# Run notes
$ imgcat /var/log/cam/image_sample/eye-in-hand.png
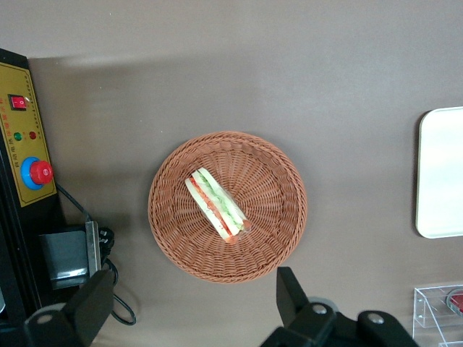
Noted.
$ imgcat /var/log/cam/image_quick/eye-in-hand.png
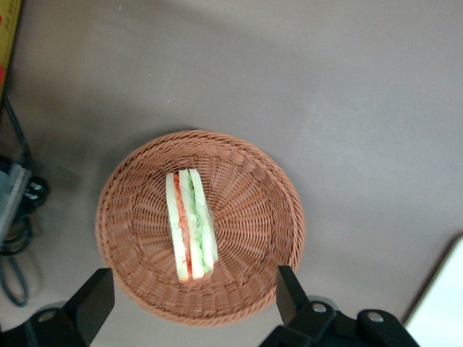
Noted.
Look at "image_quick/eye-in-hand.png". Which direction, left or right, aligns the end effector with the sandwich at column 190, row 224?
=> left
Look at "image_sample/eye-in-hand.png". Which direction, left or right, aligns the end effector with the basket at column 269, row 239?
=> right
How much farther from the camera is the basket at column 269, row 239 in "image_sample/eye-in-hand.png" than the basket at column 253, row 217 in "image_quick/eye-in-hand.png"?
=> 14.5 cm
